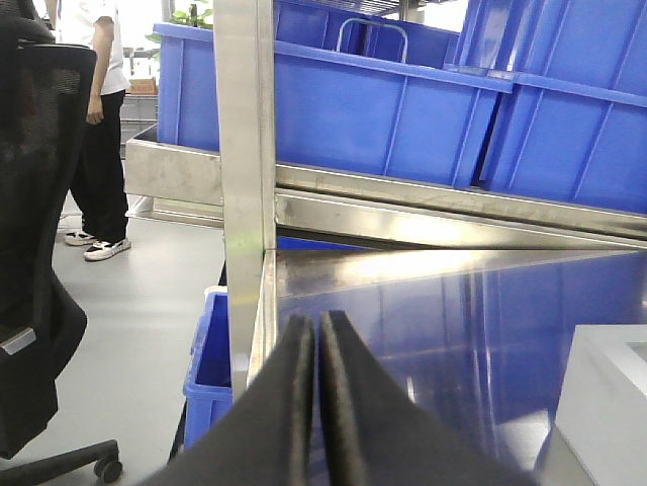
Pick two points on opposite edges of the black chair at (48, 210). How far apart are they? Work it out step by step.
Physical size ≈ 66.2 cm
Opposite edges: (48, 31), (48, 421)
Apparent size = 421 − 31 = 390 px
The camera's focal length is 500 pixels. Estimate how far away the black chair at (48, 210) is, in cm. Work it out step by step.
Distance = focal length × physical size ÷ apparent size = 500 × 66.2 ÷ 390 = 84.9 cm
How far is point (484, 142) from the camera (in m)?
0.732
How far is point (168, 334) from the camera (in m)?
1.836
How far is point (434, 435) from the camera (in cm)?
6.9
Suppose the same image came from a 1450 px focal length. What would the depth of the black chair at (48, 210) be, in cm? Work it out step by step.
Distance = focal length × physical size ÷ apparent size = 1450 × 66.2 ÷ 390 = 246.1 cm
